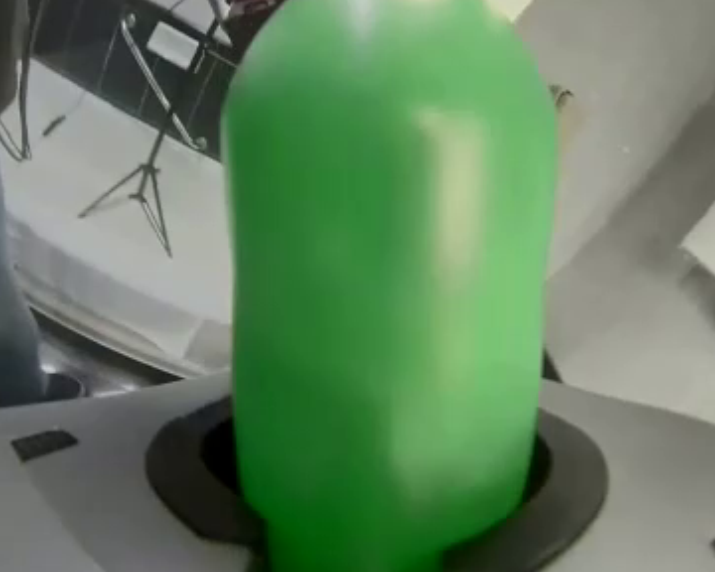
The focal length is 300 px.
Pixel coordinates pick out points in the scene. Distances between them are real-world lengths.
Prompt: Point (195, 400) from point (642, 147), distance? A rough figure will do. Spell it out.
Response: eighty-eight centimetres

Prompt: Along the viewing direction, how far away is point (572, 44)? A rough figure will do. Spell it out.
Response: thirty-three centimetres

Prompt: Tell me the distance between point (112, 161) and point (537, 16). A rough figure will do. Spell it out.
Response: one hundred forty-five centimetres

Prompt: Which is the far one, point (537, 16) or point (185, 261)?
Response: point (185, 261)

